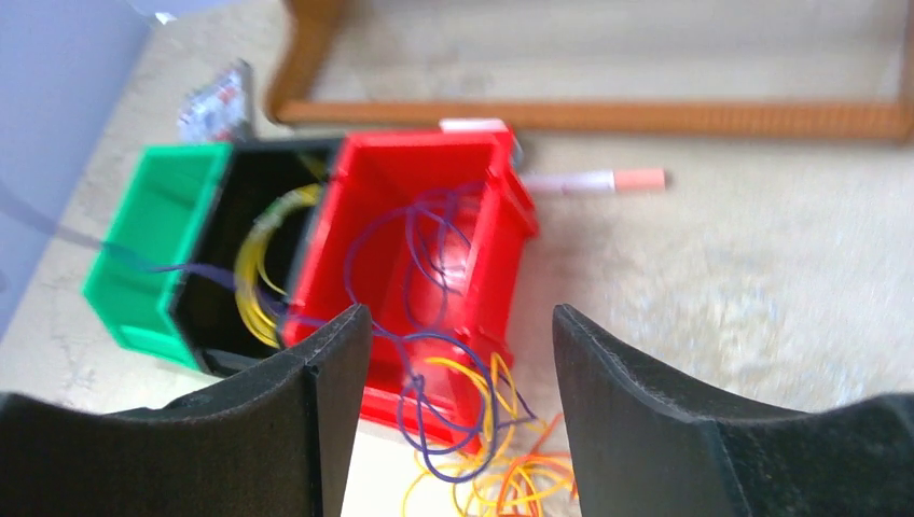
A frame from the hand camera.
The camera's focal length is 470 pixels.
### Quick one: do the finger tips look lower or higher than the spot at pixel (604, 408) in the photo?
In the photo, the finger tips appear higher than the spot at pixel (604, 408).

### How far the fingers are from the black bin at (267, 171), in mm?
292 millimeters away.

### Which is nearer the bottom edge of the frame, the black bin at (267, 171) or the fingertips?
The fingertips are nearer the bottom of the frame than the black bin at (267, 171).

